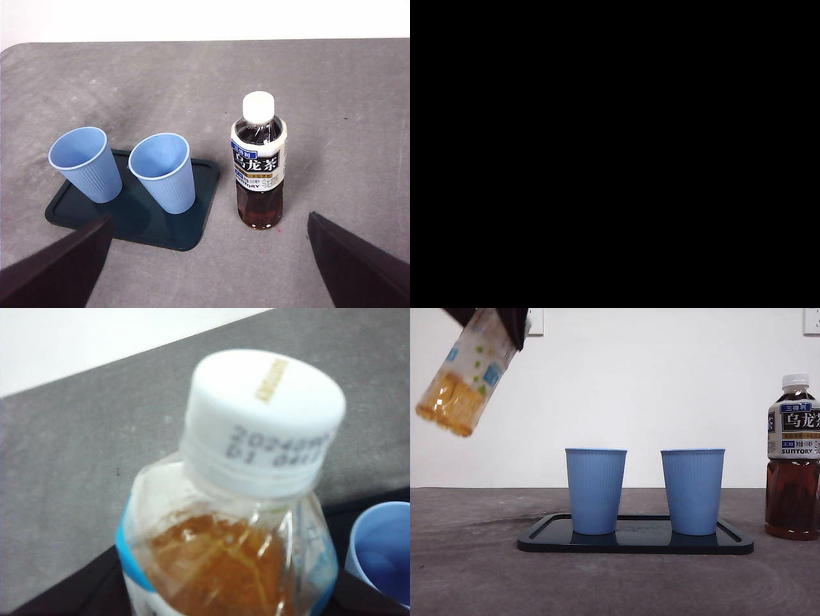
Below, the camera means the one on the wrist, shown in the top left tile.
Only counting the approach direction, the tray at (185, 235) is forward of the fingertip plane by 237 mm.
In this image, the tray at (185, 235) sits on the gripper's left.
